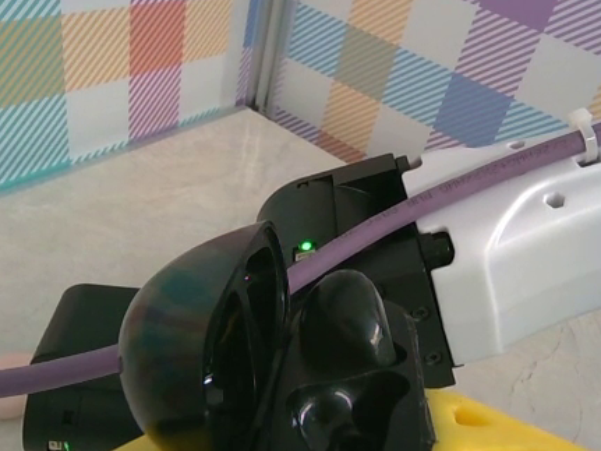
Prompt: Tell me if pixel column 275, row 48 is farther away than pixel column 518, row 201. True or false?
Response: true

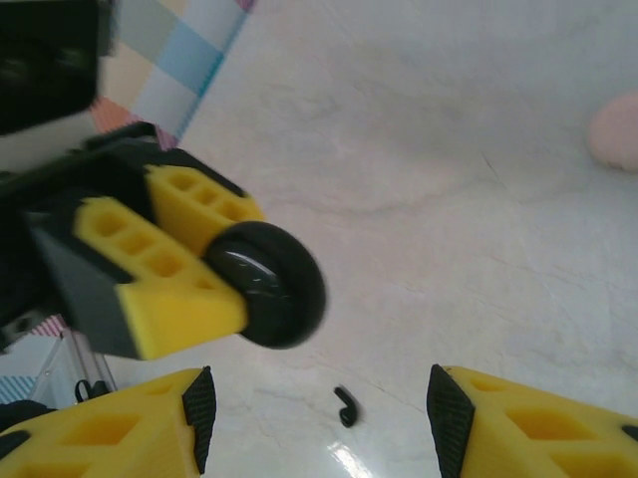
Prompt: Tell me if pixel column 216, row 25 is farther away than pixel column 483, row 266. True or false?
Response: true

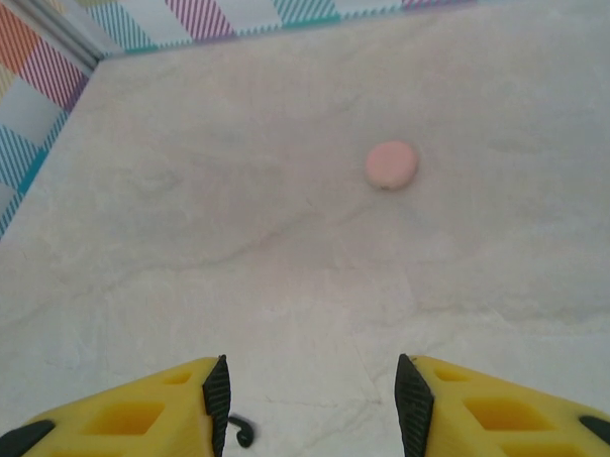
Prompt: Tell me if pixel column 243, row 100 is farther away than pixel column 603, row 296. True or false?
Response: true

